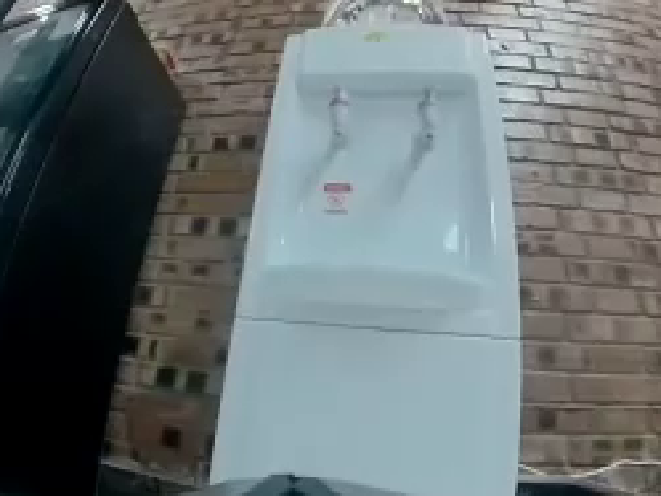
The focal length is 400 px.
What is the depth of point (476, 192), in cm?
42.0
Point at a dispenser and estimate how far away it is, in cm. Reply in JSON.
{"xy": [378, 279], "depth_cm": 37.9}
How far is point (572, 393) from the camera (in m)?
0.664
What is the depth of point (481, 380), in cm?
35.1
